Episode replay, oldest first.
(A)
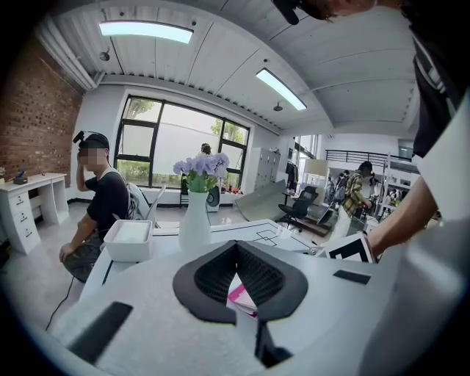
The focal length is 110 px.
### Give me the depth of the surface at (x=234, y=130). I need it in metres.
3.22

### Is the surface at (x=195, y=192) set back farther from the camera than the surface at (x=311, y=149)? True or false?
false

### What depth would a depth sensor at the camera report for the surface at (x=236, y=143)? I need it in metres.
3.31

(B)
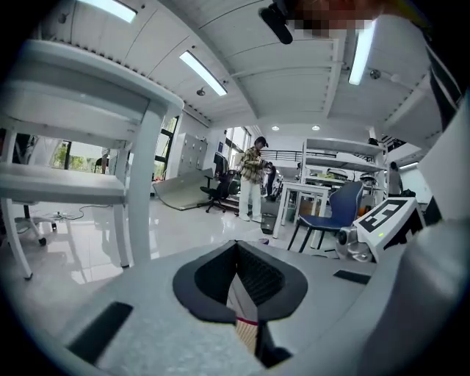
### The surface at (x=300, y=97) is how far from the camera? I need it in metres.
1.99

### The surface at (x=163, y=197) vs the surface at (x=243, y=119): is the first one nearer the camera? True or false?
true

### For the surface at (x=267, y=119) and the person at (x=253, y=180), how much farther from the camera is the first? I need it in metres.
0.92

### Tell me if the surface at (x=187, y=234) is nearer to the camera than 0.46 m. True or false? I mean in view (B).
false

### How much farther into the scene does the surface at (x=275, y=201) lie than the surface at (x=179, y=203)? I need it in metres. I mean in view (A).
0.56

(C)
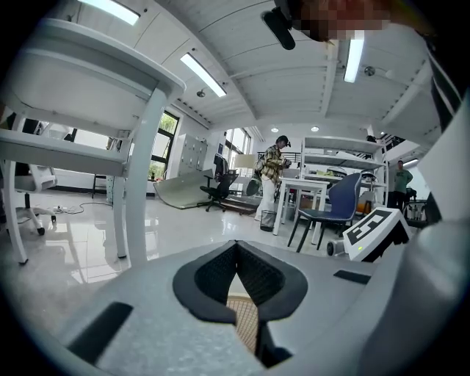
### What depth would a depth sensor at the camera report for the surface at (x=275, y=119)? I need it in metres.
2.87

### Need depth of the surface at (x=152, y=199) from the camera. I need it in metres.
2.23

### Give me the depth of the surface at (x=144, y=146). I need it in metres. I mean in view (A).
2.09

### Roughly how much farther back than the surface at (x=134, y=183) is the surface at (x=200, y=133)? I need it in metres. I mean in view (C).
3.58

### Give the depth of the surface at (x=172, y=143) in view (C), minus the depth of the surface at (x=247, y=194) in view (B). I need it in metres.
1.07

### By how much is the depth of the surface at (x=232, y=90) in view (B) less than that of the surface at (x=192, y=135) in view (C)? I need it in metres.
1.27

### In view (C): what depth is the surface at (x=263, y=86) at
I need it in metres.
1.99

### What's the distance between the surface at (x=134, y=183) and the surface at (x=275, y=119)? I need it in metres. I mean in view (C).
3.59

